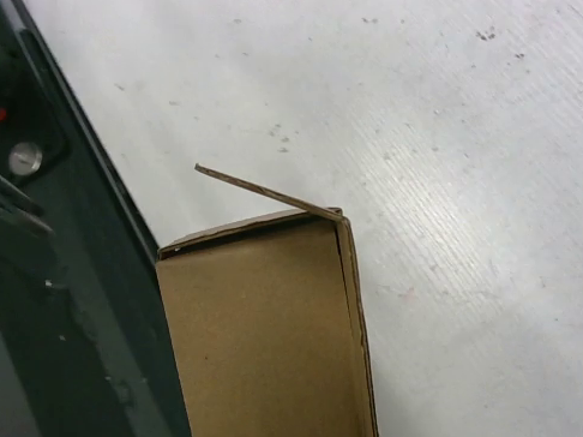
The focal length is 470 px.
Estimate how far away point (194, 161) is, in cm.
34.3
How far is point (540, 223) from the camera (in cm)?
27.8
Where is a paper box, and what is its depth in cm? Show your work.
Position in the image: (270, 384)
Endpoints: (178, 374), (368, 348)
Span in pixels = √((368 − 178)² + (374 − 348)²) = 192 px
Physical span ≈ 5.2 cm
Distance from the camera = focal length × physical span ÷ span in pixels = 470 × 5.2 ÷ 192 = 12.7 cm
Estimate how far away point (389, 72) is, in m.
0.315
